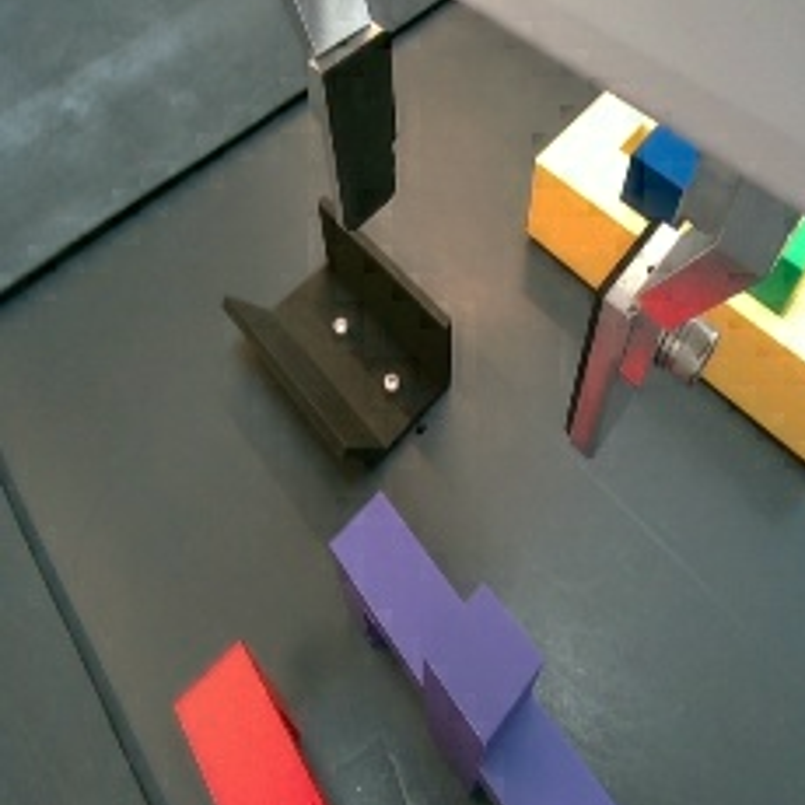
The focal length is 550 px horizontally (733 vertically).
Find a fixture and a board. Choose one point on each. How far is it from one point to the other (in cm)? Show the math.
Fixture: pixel (344, 355), depth ≈ 36.2 cm
Board: pixel (792, 372), depth ≈ 30.6 cm
Difference across the image ≈ 26.2 cm
Depth difference = 36.2 - 30.6 = 5.6 cm
Straight-line distance = √(difference across the image² + depth difference²) = √(26.2² + 5.6²) = 26.8 cm
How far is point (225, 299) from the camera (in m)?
0.34
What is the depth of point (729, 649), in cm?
28.6
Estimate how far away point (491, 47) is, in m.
0.53
